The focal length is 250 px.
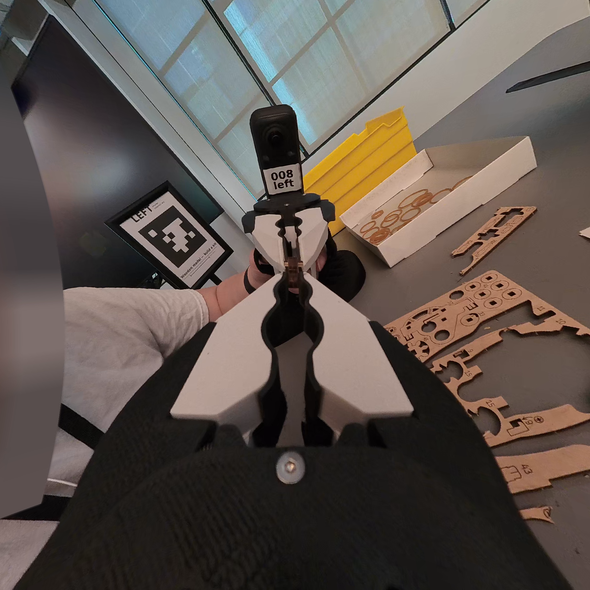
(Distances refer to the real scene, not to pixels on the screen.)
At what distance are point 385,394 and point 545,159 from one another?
1.092 ft

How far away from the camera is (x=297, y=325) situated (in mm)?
312

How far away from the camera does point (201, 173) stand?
8.319 feet

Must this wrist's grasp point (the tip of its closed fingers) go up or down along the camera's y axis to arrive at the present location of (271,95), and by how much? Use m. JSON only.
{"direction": "up", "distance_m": 1.888}

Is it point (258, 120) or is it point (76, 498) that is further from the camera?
point (258, 120)

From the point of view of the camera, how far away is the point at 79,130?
118.6cm

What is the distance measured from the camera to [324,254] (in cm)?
26.6

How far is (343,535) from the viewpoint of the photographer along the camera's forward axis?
42 mm

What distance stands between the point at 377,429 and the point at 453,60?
126.69 inches

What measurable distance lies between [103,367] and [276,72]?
2905mm

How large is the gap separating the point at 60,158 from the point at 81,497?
5.905 feet

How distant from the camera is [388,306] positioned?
24.4cm

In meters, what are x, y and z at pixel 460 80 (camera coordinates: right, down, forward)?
(1.468, -1.901, 2.192)

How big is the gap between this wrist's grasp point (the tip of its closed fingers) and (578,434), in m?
0.153

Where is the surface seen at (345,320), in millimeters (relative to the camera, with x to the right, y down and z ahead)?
(19, 10, 95)

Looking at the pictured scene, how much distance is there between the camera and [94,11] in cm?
202.1

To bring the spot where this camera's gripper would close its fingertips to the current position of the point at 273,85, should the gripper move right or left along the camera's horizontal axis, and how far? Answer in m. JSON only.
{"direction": "left", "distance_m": 0.204}

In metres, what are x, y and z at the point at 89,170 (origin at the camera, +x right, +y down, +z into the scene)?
(-1.053, -0.640, 1.269)

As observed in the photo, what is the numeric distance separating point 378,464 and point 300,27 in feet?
10.262

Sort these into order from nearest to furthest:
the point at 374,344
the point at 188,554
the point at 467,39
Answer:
the point at 188,554 < the point at 374,344 < the point at 467,39

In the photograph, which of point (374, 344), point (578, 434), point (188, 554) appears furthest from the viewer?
point (578, 434)

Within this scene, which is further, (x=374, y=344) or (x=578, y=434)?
(x=578, y=434)

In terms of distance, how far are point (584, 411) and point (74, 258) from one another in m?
2.031

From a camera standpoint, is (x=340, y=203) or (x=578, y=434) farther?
(x=340, y=203)

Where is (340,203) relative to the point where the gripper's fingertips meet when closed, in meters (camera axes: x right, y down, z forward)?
(0.085, -0.152, 0.295)

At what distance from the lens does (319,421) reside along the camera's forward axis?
0.195m

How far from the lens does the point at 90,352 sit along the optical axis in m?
0.296
